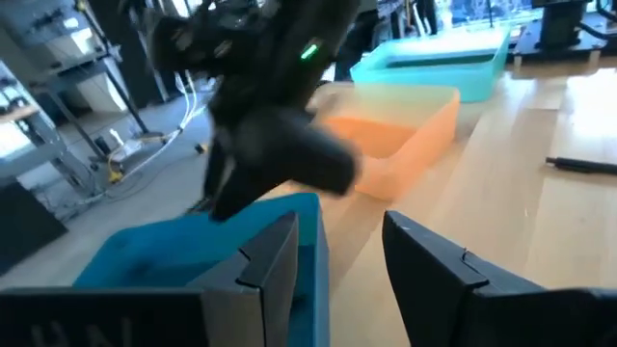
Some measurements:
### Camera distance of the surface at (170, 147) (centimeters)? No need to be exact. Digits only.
330

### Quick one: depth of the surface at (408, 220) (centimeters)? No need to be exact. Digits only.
10

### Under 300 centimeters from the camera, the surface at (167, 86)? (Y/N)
N

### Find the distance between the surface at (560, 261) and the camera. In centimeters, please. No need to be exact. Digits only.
26

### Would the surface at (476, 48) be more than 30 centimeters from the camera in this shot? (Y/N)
Y

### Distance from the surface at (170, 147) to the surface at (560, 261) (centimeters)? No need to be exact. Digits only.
351

